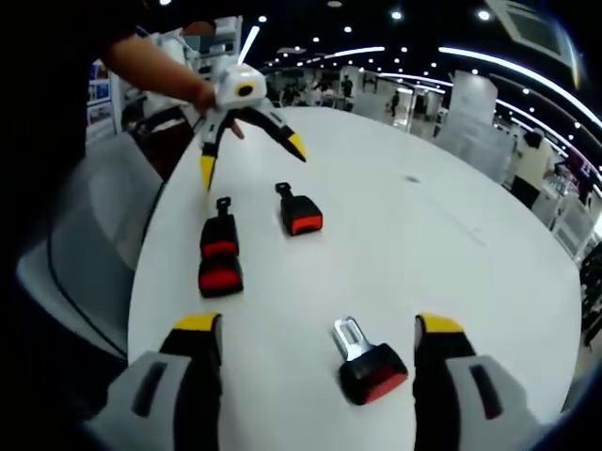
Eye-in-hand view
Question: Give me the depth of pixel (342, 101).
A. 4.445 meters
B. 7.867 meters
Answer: A.

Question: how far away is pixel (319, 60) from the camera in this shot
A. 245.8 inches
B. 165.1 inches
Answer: B.

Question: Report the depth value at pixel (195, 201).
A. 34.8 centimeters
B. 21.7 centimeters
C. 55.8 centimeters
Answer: A.

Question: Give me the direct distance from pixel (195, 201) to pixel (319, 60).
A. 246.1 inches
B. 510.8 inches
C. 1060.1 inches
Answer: A.

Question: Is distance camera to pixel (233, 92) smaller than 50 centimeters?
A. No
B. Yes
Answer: B.

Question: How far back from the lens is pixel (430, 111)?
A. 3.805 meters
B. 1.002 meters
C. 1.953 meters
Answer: A.

